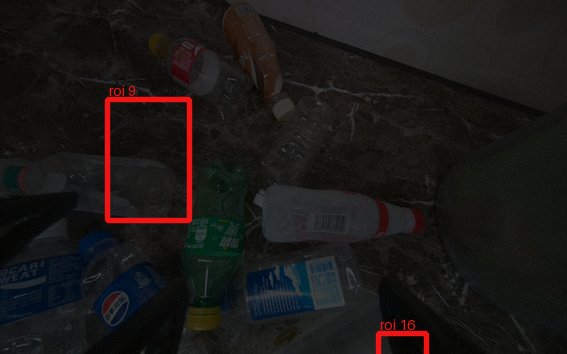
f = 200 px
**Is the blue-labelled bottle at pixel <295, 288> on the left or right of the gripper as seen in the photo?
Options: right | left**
right

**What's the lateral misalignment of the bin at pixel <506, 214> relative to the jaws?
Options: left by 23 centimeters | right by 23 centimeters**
right by 23 centimeters

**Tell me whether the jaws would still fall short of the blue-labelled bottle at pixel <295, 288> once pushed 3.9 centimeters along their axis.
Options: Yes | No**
Yes

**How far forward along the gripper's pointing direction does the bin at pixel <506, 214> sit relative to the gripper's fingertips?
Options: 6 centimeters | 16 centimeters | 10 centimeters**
10 centimeters

